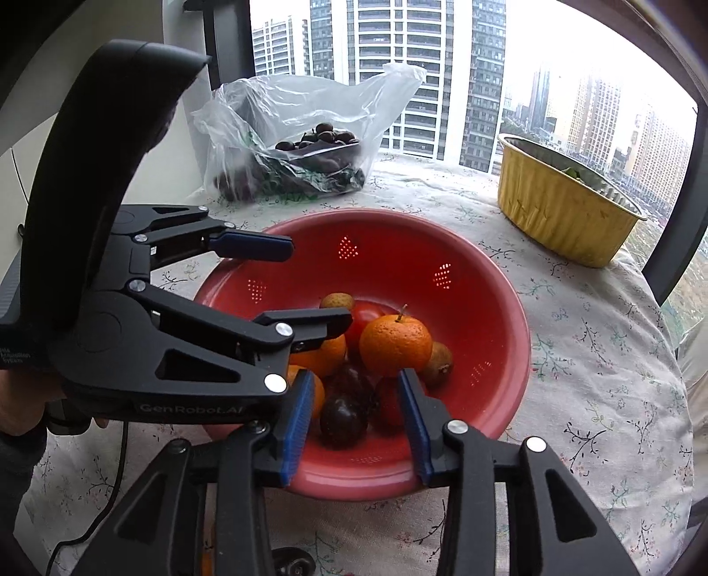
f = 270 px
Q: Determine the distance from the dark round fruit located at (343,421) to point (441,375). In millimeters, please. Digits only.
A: 65
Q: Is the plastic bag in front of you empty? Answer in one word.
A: No
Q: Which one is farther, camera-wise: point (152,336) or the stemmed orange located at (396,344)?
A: stemmed orange located at (396,344)
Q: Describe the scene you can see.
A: A red colander holding oranges, dark round fruit and other fruit sits on a floral-patterned cloth, with black grippers reaching around it. Behind it are a clear plastic bag of dark fruit and a gold-coloured foil pan. Tall buildings are visible through the window.
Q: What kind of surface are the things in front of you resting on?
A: A white cloth with a floral pattern
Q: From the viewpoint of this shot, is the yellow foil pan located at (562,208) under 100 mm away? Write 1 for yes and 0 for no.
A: 0
